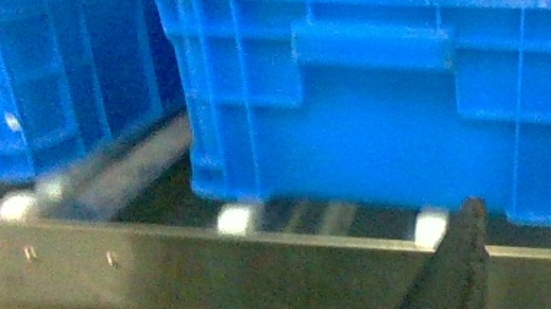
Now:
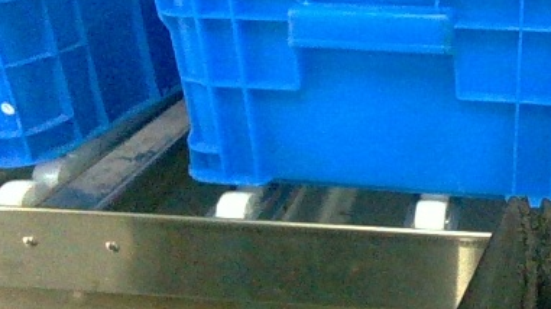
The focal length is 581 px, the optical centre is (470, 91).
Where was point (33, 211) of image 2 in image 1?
[36, 225]
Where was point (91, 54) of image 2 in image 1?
[96, 68]
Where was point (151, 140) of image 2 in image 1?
[153, 154]
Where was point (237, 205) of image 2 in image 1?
[239, 220]
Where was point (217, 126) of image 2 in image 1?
[220, 141]
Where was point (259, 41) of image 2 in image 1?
[263, 58]
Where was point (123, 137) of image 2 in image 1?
[126, 151]
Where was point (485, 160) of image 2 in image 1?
[485, 177]
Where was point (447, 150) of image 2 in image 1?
[448, 166]
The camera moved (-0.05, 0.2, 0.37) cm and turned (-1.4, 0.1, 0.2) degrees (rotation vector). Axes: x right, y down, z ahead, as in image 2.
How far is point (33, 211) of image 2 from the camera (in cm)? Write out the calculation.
In image 1: (36, 225)
Lens distortion: small
With the camera's turn undone = (36, 225) rotated by (1.4, -0.1, -0.2) degrees = (37, 212)
Shift in x = 37 − 33 = 4 px, too small to triangulate
Depth by eye ≈ 37.8 cm
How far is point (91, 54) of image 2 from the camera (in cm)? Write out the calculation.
In image 1: (96, 68)
Lens distortion: small
With the camera's turn undone = (96, 68) rotated by (1.4, -0.1, -0.2) degrees = (94, 55)
Shift in x = 94 − 91 = 3 px, too small to triangulate
Depth by eye ≈ 49.2 cm
